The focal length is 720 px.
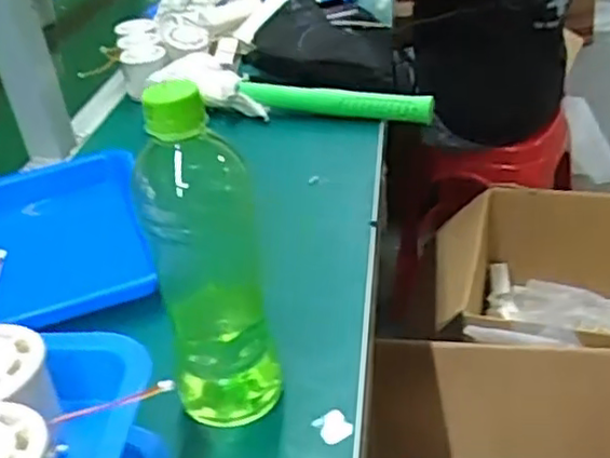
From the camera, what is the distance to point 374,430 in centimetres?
93.7

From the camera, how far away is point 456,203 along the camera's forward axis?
59.63 inches

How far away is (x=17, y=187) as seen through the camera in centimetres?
72.1

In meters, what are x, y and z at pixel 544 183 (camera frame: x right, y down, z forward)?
(0.474, -0.091, 1.421)

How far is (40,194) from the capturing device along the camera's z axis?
0.731m

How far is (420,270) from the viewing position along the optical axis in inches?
54.11

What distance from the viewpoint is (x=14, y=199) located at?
2.378 ft

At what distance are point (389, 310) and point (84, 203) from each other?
0.786 meters

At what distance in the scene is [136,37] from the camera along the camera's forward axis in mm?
954

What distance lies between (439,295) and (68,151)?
0.809 meters

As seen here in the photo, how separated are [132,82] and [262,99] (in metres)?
0.199

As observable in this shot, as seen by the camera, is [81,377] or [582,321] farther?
[582,321]

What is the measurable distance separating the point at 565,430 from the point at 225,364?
2.095ft

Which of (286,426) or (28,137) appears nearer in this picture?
(286,426)

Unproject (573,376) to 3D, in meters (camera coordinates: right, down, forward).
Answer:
(0.335, 0.184, 0.895)

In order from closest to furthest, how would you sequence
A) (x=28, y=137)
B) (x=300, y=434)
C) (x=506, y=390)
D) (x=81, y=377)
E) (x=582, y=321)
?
(x=81, y=377) → (x=300, y=434) → (x=28, y=137) → (x=506, y=390) → (x=582, y=321)

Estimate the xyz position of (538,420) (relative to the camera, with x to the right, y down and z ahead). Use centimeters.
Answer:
(29.8, 24.4, 91.6)

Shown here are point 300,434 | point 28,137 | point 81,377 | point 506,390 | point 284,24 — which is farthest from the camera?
point 284,24

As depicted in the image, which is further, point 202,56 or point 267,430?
point 202,56

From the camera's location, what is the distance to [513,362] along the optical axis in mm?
902

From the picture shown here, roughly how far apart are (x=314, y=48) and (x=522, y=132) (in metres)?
0.954

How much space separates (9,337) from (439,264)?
1.091m

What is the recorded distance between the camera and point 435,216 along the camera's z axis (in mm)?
1598
